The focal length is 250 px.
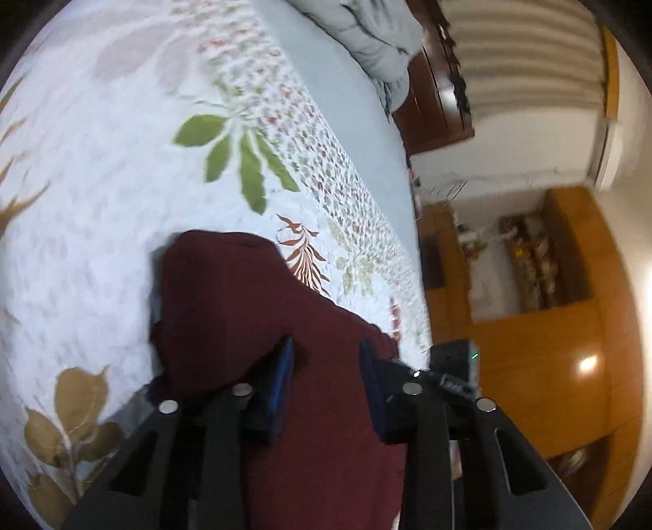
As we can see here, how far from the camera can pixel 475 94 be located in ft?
3.804

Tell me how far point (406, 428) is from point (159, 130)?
6.06 inches

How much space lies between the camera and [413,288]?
640 millimetres

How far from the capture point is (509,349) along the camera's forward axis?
137.2 cm

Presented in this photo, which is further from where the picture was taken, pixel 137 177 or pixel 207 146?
pixel 207 146

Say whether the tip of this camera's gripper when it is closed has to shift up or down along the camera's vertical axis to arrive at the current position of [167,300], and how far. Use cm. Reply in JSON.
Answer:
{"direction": "up", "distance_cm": 2.6}

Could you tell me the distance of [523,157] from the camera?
1552 millimetres

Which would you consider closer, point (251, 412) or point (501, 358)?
point (251, 412)

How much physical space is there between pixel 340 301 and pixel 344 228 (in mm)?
96

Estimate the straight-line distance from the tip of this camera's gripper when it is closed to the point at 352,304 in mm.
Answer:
157

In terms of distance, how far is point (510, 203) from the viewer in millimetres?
2037

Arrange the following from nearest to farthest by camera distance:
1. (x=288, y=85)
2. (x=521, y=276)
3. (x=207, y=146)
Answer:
(x=207, y=146) < (x=288, y=85) < (x=521, y=276)

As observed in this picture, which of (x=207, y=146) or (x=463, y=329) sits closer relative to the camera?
(x=207, y=146)

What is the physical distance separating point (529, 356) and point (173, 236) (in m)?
2.006

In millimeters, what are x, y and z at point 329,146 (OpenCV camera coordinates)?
(7, -179, 306)

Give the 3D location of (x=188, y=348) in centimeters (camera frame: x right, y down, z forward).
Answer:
(-5.4, 2.8, 8.7)

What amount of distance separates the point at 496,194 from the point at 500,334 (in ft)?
4.762

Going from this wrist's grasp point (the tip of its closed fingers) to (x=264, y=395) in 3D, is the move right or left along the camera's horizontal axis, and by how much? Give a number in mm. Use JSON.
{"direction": "left", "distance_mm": 20}

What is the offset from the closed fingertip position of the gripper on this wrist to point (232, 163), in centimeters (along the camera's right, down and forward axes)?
(-5.7, -10.6, 0.5)

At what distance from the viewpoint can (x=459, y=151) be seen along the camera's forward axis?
167.0cm

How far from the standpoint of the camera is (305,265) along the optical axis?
207mm

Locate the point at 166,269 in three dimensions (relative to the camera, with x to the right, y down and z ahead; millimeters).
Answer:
(-65, -4, 88)

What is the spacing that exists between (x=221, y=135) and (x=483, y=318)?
8.270ft

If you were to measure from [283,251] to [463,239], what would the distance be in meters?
2.374

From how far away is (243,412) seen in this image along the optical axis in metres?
0.066

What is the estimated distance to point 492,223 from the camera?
2278mm

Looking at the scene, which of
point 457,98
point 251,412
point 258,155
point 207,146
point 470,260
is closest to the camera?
point 251,412
